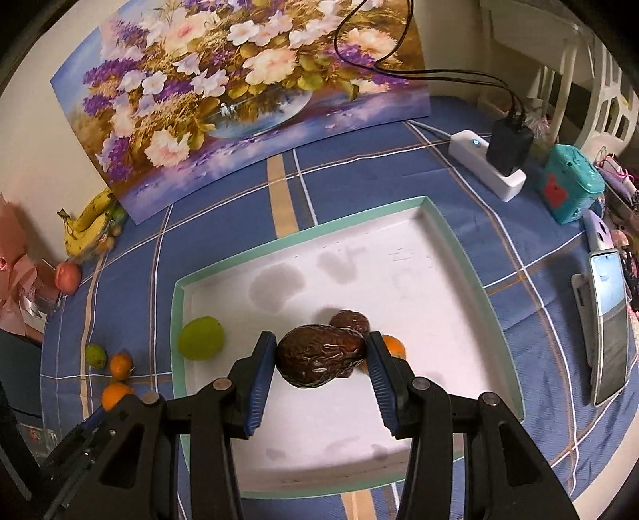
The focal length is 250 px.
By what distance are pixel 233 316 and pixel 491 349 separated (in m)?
0.250

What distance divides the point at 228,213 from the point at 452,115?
0.425 m

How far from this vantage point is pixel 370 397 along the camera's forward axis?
0.181 m

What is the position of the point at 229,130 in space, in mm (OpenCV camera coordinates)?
(-135, -218, 308)

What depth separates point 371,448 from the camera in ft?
0.527

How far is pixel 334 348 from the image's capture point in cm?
11.0

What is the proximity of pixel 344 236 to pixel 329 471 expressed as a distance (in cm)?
22.5

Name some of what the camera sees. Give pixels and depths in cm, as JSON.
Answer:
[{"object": "dark brown wrinkled fruit", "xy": [320, 356], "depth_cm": 10.8}, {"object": "green fruit", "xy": [201, 338], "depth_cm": 20.5}, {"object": "power strip", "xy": [485, 170], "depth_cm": 23.7}]

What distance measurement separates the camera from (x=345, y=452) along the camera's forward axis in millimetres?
163

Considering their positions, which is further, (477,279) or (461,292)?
(461,292)

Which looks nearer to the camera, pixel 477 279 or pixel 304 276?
pixel 477 279

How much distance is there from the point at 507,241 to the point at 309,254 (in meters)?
0.222

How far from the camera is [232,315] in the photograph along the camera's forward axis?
0.243 m

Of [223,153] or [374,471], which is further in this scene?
[223,153]

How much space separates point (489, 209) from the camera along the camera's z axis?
22.8 centimetres

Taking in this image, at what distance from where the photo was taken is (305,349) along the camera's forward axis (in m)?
0.109

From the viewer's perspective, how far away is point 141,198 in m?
0.346

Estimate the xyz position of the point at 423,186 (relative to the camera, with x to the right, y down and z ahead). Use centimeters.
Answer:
(12.8, -10.7, 26.4)
